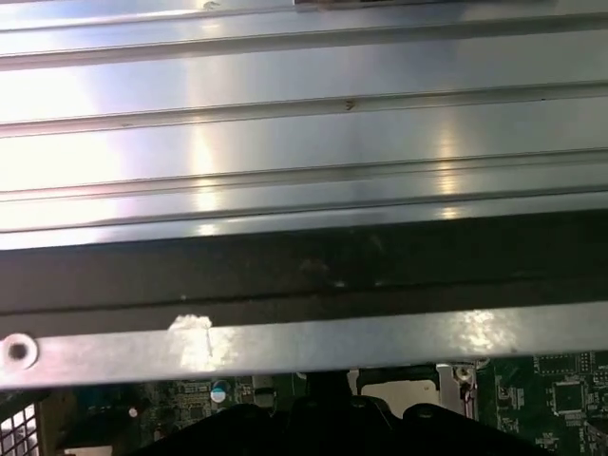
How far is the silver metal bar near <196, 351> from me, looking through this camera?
4.9 cm
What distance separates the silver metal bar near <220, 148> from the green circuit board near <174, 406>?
14.6 cm
